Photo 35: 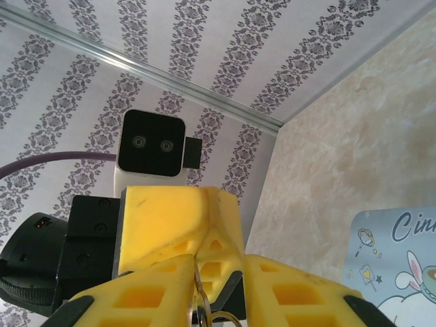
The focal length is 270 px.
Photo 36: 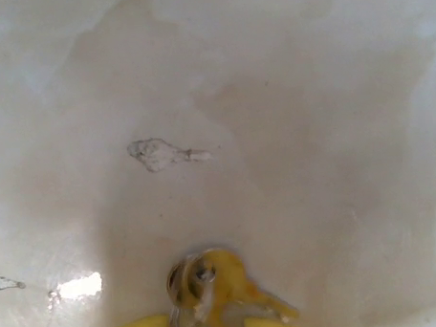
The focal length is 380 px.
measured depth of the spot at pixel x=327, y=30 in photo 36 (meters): 0.073
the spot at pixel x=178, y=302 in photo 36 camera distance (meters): 0.087
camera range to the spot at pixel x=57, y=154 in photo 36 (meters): 0.078
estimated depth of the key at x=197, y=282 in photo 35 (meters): 0.093
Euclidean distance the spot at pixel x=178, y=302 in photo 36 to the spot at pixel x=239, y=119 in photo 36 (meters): 0.045
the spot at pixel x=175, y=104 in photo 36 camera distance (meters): 0.076
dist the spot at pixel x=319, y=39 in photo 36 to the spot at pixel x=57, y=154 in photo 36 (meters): 0.057
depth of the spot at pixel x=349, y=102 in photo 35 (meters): 0.484
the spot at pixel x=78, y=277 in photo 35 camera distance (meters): 0.135
